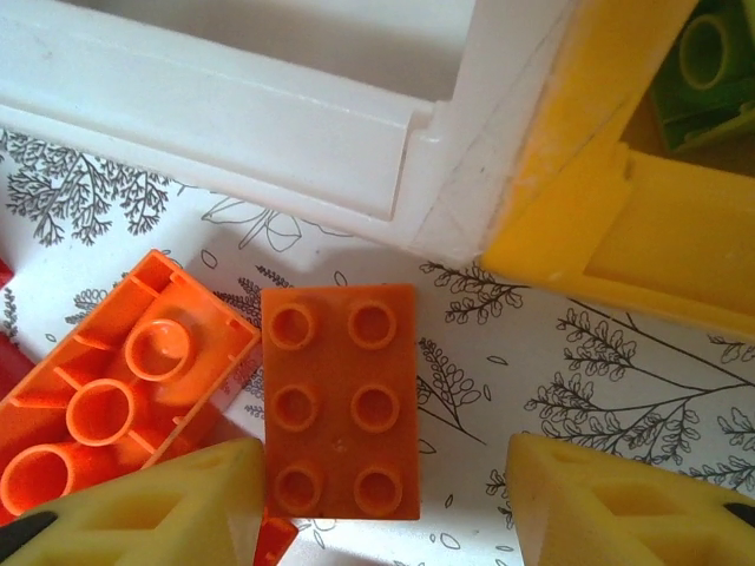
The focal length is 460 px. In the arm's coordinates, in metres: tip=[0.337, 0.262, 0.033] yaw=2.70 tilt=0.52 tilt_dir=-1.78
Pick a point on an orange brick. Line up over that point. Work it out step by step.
Orange brick: at (340, 402)
Where the gripper would land: (386, 458)
Offset right in the image ≈ -0.009 m
Offset up in the image ≈ 0.011 m
Image right, in the arm's axes = (cos(yaw), sin(yaw)) = (cos(2.70), sin(2.70)) = (-0.904, 0.427)
Image up, in the arm's axes = (-sin(yaw), cos(yaw)) = (-0.427, -0.904)
Move = offset right × image right + offset up × image up = -0.009 × (-0.904, 0.427) + 0.011 × (-0.427, -0.904) = (0.003, -0.014) m
Target = tip + move = (0.337, 0.262) + (0.003, -0.014) = (0.340, 0.248) m
Length of the move = √(0.003² + (-0.014)²) = 0.014 m
Lined up before moving (within 0.02 m)? 0.014 < 0.02, so yes
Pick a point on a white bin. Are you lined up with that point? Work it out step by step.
White bin: at (237, 106)
Where the gripper would land: (386, 458)
Offset right in the image ≈ -0.020 m
Offset up in the image ≈ 0.064 m
Image right, in the arm's axes = (cos(yaw), sin(yaw)) = (cos(2.70), sin(2.70)) = (-0.904, 0.427)
Image up, in the arm's axes = (-sin(yaw), cos(yaw)) = (-0.427, -0.904)
Move = offset right × image right + offset up × image up = -0.020 × (-0.904, 0.427) + 0.064 × (-0.427, -0.904) = (-0.009, -0.066) m
Target = tip + move = (0.337, 0.262) + (-0.009, -0.066) = (0.328, 0.196) m
Length of the move = √((-0.009)² + (-0.066)²) = 0.067 m
Lined up (within 0.02 m)? 0.067 ≥ 0.02, so no
